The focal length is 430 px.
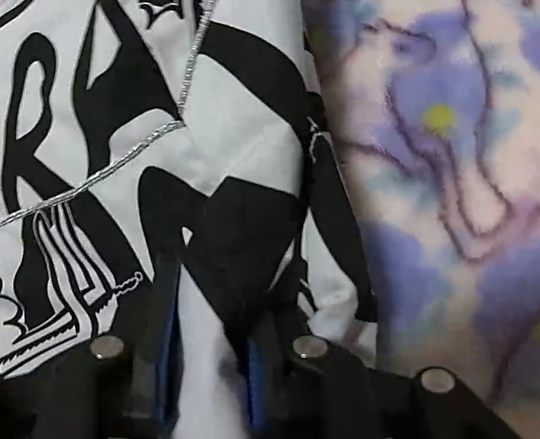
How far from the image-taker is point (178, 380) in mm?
86

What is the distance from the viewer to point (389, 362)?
0.112 metres

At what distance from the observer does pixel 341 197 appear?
118 mm

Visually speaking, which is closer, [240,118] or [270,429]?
[270,429]

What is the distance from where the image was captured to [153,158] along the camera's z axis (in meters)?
0.132

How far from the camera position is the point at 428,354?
4.23 inches

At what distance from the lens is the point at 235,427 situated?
8.3 cm

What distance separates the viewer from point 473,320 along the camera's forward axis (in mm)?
105

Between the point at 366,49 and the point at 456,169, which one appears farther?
the point at 366,49

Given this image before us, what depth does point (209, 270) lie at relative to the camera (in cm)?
10.3

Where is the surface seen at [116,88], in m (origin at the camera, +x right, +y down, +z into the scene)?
(-0.055, -0.046, 0.139)

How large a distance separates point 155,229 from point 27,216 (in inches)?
2.36

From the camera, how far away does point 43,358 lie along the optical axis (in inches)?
5.15

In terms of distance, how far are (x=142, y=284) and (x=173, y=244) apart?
0.017m

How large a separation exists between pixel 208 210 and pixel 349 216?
1.52 inches

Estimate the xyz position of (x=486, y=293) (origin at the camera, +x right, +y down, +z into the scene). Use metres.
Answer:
(0.060, 0.022, 0.106)

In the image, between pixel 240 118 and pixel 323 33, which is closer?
pixel 240 118

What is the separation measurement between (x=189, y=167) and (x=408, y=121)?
0.077m

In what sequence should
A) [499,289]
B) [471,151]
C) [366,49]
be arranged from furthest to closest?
[366,49]
[471,151]
[499,289]

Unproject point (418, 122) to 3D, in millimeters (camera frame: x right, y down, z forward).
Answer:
(53, -32, 139)

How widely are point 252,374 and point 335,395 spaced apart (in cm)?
1.8

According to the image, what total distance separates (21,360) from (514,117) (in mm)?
194

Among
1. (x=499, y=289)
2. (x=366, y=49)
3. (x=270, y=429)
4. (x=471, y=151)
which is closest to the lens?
(x=270, y=429)
